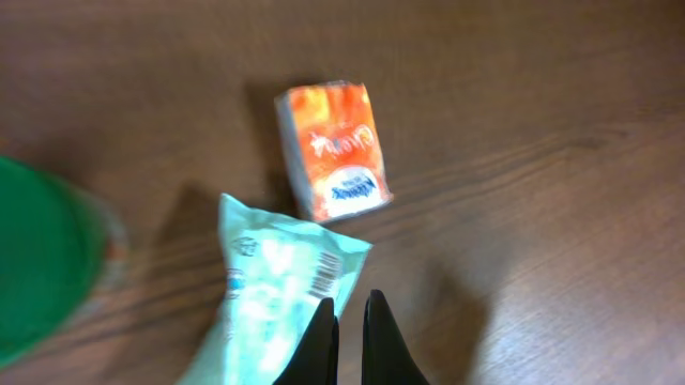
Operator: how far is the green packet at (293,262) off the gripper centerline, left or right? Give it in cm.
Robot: left: 2.4
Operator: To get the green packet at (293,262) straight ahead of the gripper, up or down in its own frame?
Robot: down
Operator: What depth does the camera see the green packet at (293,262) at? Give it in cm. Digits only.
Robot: 16.9
